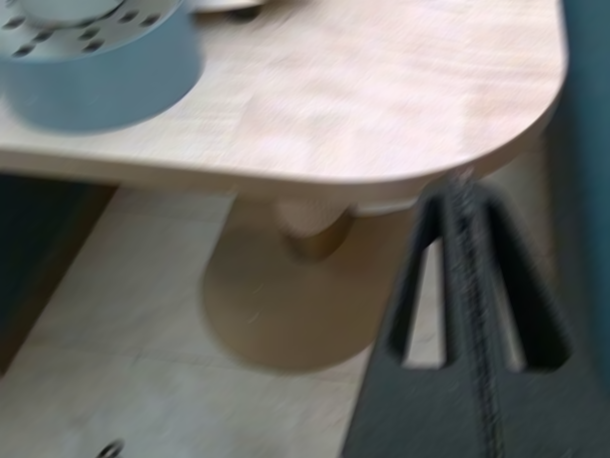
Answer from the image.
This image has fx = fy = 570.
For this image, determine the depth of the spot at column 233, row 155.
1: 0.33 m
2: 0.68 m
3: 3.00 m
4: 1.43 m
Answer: 1: 0.33 m
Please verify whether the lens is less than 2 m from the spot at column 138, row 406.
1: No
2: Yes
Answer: 2: Yes
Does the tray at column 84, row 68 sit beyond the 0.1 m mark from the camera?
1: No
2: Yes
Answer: 2: Yes
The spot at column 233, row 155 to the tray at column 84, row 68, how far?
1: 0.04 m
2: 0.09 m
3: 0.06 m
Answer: 2: 0.09 m
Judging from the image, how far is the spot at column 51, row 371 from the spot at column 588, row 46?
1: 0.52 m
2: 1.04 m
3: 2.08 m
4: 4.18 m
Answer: 2: 1.04 m
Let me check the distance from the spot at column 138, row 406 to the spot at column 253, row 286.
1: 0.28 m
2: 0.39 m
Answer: 1: 0.28 m
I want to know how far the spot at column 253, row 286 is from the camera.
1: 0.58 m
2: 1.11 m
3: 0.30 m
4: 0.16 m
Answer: 2: 1.11 m
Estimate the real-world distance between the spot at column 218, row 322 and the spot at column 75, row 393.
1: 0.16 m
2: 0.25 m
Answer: 2: 0.25 m
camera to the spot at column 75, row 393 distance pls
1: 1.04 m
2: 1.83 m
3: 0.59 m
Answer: 1: 1.04 m
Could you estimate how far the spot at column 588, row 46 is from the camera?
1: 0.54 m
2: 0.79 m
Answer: 2: 0.79 m
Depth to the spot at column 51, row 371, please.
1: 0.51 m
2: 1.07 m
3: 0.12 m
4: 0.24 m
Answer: 2: 1.07 m
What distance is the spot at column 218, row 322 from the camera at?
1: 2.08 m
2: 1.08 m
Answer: 2: 1.08 m
